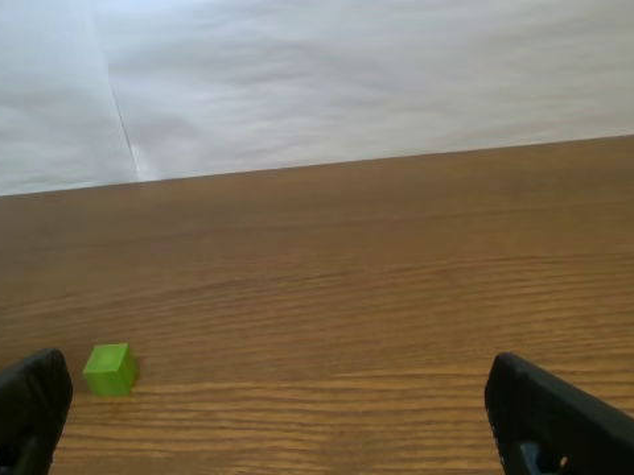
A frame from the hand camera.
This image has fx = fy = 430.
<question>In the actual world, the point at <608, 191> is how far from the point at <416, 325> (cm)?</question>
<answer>32.1 cm</answer>
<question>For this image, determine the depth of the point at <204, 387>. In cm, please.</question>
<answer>31.0 cm</answer>
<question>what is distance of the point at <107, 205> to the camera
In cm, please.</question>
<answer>58.0 cm</answer>
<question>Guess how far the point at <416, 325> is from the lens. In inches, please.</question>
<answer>13.9 in</answer>
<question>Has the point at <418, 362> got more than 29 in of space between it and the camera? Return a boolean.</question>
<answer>false</answer>
